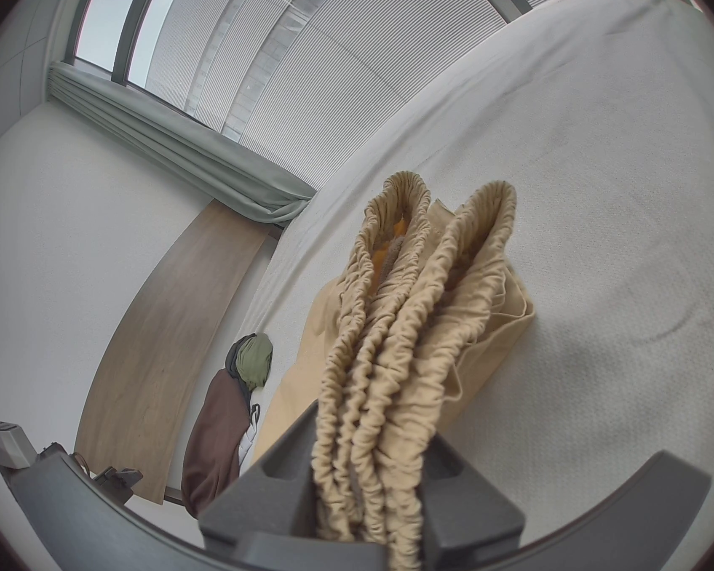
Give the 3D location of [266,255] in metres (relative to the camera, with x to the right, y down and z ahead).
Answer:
(-0.529, -0.173, 1.223)

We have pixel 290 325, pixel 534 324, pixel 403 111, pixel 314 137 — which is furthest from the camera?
pixel 314 137

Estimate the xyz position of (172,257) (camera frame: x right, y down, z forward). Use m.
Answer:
(-0.862, -0.127, 0.832)

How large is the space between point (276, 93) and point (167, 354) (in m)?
1.250

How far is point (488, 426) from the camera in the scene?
3.21 inches

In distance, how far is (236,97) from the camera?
0.799 meters

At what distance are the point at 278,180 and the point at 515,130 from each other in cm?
113.3

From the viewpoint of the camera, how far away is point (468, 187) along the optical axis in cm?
18.3

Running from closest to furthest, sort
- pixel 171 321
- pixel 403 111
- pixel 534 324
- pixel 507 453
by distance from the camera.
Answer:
1. pixel 507 453
2. pixel 534 324
3. pixel 403 111
4. pixel 171 321

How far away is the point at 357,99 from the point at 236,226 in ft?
2.958

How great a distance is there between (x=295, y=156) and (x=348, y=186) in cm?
69.3

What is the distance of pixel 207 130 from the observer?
0.838 m

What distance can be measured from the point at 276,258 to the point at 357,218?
2.284 feet

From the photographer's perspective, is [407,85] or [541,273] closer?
[541,273]

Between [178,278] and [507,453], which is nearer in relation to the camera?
[507,453]

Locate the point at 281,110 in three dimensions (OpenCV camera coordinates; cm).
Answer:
(-37.5, -85.6, 86.4)

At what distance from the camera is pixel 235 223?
43.49 inches

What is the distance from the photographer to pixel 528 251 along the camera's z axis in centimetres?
11.2

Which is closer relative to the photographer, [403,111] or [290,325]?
[290,325]

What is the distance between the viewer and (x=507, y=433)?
0.237 ft

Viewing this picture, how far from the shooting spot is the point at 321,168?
1092mm

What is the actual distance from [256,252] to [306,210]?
1.196 feet

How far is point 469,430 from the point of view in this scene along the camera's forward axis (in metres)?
0.087
